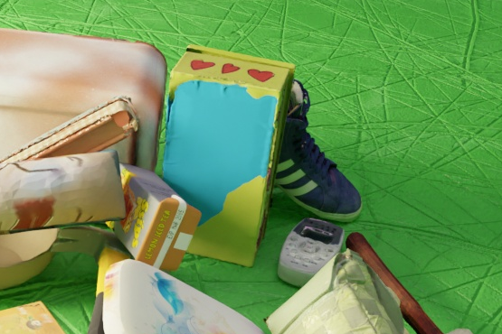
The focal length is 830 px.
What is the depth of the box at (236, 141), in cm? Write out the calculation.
Opposite edges: (238, 53), (200, 256)
True span ~ 22.4 cm
Apparent span = sqrt((238 - 200)**2 + (256 - 53)**2) = 207 px
Distance from the camera = focal length * true span / apparent span = 830 * 22.4 / 207 = 89.8 cm
